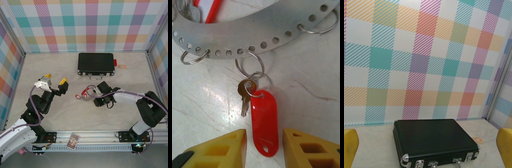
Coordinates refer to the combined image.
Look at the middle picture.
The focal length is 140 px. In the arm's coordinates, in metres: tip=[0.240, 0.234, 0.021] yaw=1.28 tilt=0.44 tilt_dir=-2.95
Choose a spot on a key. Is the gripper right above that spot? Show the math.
Key: pixel (245, 91)
Where the gripper would land: (265, 134)
Error right in the image: about -0.015 m
Error up in the image: about 0.029 m
Image right, in the arm's axes = (cos(yaw), sin(yaw)) = (cos(1.28), sin(1.28)) = (0.287, 0.958)
Image up, in the arm's axes = (-sin(yaw), cos(yaw)) = (-0.958, 0.287)
Move = error right * image right + error up * image up = -0.015 * (0.287, 0.958) + 0.029 * (-0.958, 0.287) = (-0.032, -0.006) m
New position = tip + move = (0.240, 0.234) + (-0.032, -0.006) = (0.208, 0.228) m
Distance to move = sqrt((-0.032)^2 + (-0.006)^2) = 0.033 m
Lined up (within 0.02 m)? 0.033 >= 0.02, so no
